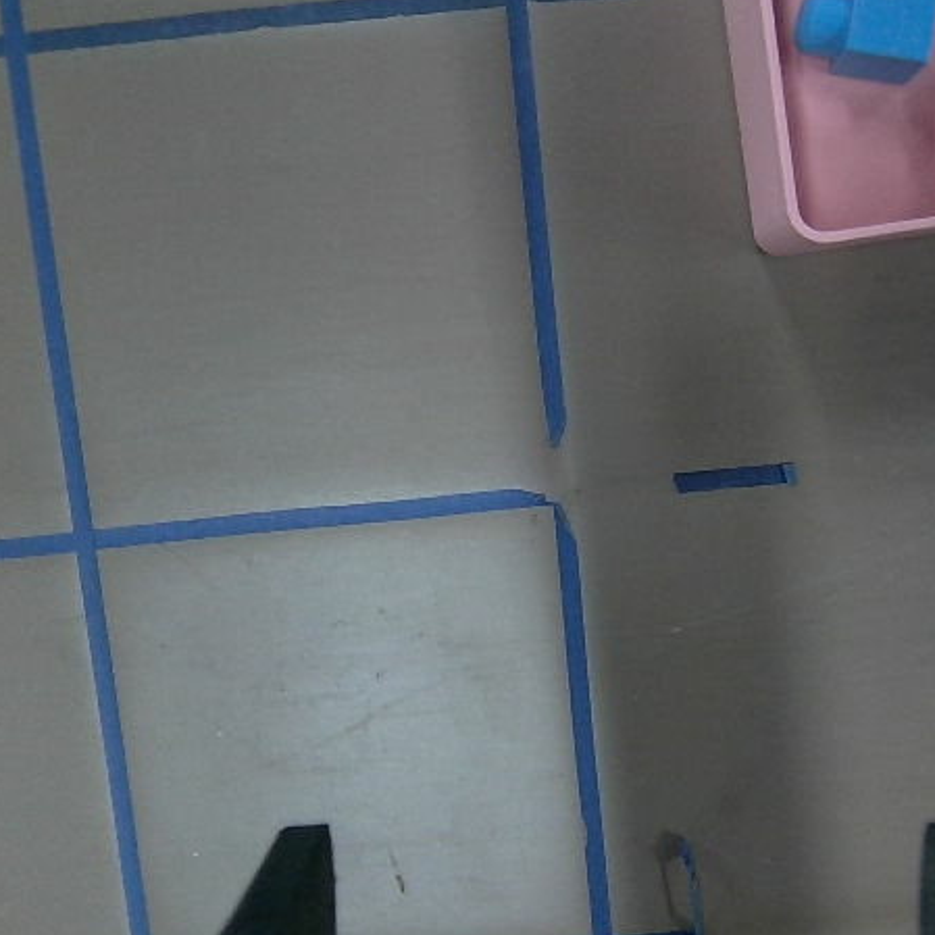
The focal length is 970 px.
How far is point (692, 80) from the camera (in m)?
0.461
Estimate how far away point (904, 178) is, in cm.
46.4
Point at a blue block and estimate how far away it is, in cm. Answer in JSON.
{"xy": [875, 32], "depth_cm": 42.4}
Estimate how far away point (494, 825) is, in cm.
49.7
